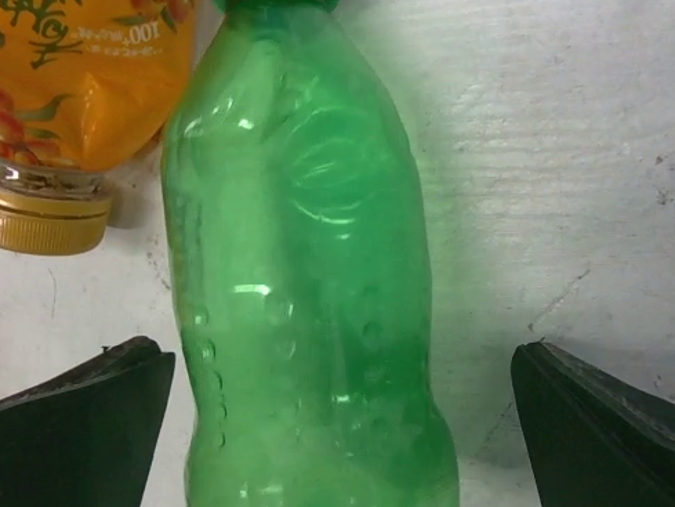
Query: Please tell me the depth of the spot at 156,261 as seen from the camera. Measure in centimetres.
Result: 20.1
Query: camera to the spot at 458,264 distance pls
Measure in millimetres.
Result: 160
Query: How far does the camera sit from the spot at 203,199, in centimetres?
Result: 12.5
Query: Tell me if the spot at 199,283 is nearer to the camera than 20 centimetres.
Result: yes
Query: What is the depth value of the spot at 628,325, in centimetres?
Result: 14.4
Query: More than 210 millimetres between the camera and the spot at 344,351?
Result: no
